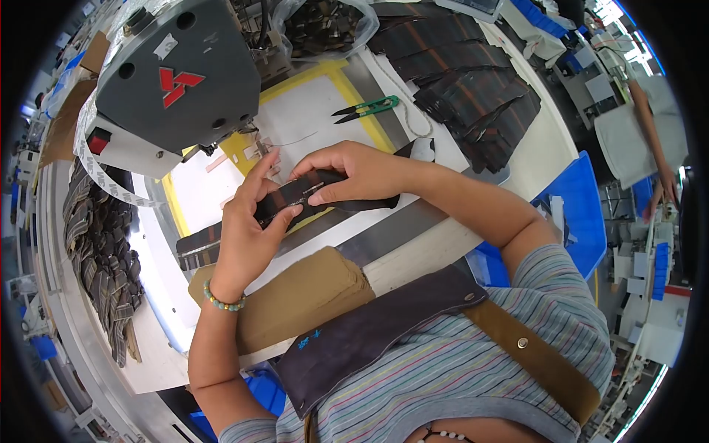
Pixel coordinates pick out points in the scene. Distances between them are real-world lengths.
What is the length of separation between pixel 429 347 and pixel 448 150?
0.282 m

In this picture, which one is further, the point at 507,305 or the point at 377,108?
the point at 377,108

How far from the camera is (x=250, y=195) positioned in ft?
0.688

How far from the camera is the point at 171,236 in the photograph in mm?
292

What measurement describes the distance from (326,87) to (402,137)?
5.70 inches

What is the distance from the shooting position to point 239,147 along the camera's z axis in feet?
0.886

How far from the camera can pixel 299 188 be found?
0.252 meters

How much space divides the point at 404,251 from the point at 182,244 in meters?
0.353

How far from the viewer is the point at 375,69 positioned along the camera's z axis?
312 mm

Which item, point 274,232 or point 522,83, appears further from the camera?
point 522,83

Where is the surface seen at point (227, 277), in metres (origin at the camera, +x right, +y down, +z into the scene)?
(-0.132, 0.051, 0.216)

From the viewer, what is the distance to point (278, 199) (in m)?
0.249

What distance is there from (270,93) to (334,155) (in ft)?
0.616

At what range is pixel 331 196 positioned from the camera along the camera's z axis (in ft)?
0.812

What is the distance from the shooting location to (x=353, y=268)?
309mm

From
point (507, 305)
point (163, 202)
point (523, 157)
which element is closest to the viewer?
point (507, 305)

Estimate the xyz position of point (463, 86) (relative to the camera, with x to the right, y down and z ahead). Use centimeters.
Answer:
(17.9, -22.8, 27.5)

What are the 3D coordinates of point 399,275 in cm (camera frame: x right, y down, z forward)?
(7.3, 6.7, 32.5)

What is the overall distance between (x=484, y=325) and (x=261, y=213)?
0.269m

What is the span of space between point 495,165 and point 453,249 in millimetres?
163

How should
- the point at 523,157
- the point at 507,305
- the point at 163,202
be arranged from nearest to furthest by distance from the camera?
the point at 507,305, the point at 163,202, the point at 523,157

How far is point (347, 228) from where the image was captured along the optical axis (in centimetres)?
31.3
